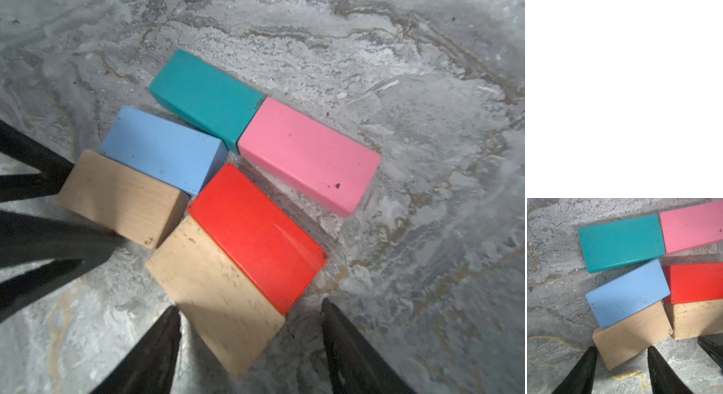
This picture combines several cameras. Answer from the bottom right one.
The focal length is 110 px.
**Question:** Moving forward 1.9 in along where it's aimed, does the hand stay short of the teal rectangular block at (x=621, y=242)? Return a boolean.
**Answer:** false

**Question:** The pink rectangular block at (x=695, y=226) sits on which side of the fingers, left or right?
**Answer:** right

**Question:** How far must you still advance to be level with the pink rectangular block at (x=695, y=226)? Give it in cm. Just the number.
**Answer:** 3.4

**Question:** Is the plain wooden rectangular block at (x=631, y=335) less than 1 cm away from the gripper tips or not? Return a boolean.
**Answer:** false

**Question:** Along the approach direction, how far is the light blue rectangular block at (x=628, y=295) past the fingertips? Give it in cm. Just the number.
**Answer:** 1.0

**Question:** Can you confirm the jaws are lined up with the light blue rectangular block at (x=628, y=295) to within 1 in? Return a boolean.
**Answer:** false

